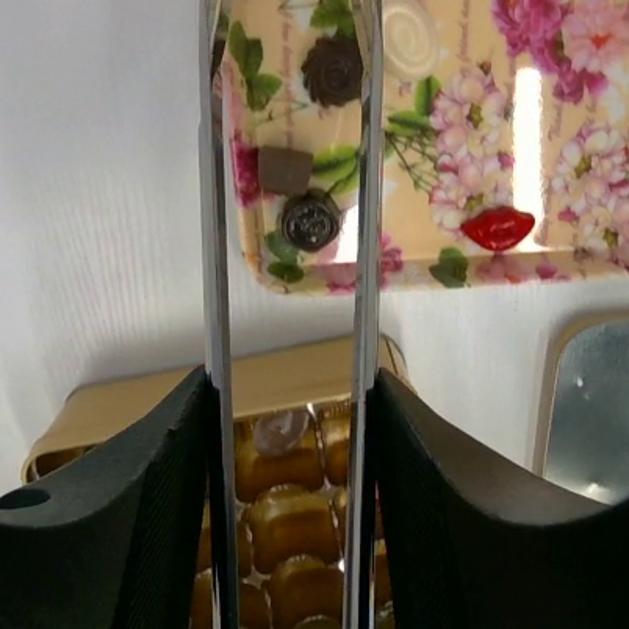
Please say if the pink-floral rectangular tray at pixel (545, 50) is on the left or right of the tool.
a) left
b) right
b) right
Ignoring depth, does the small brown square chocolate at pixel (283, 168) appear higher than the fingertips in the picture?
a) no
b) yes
b) yes
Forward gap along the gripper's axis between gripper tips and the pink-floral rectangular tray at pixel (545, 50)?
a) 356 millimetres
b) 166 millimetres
b) 166 millimetres
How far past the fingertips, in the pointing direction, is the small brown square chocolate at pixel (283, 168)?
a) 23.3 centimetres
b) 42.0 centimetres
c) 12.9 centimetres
c) 12.9 centimetres
